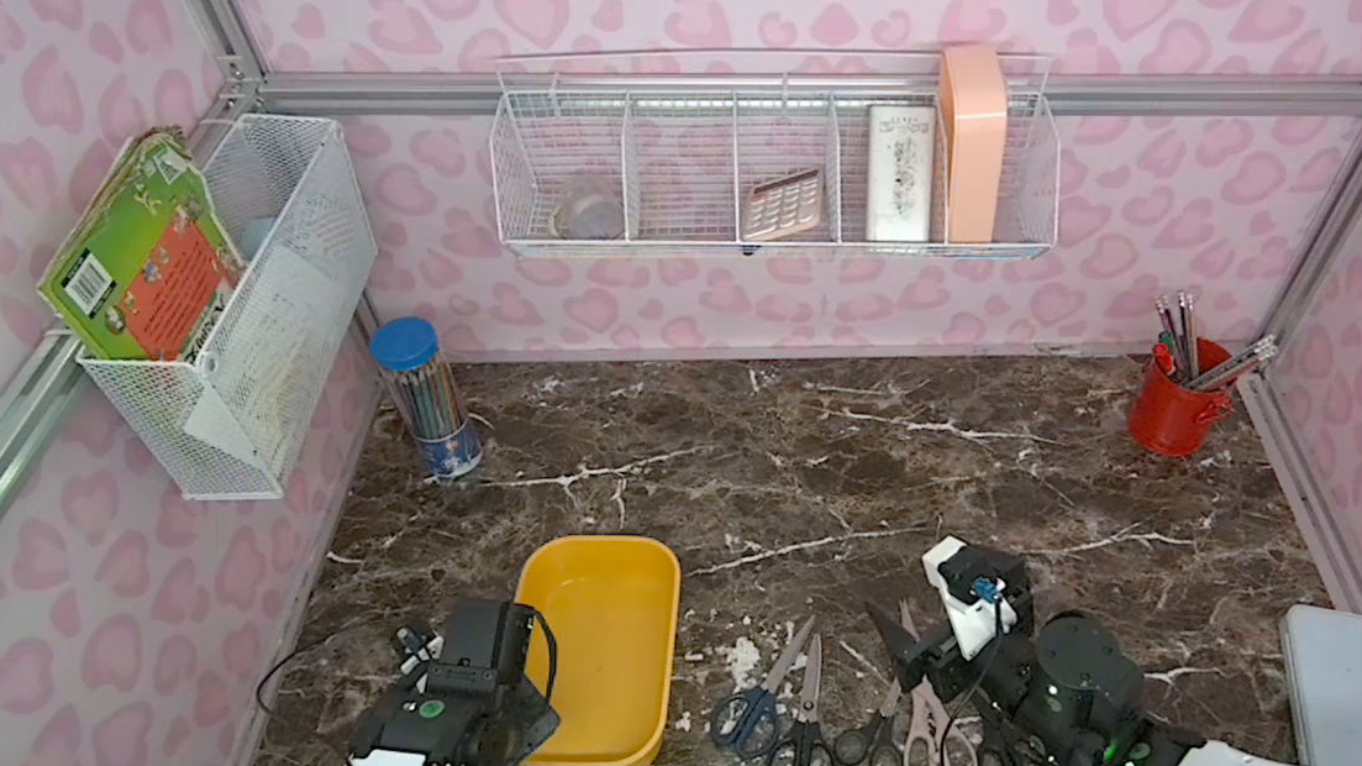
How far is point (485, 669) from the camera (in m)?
0.651
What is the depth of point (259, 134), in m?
0.921
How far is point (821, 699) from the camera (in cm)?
92.5
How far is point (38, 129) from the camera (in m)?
0.713
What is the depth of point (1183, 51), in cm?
96.2
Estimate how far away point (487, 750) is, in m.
0.607
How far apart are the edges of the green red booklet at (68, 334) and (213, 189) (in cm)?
18.4
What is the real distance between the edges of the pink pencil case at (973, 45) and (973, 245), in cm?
18.6
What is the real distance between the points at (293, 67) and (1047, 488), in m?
0.946
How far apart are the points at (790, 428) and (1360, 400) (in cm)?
68.3
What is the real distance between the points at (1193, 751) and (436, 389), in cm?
80.5
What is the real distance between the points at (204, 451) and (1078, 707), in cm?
75.0
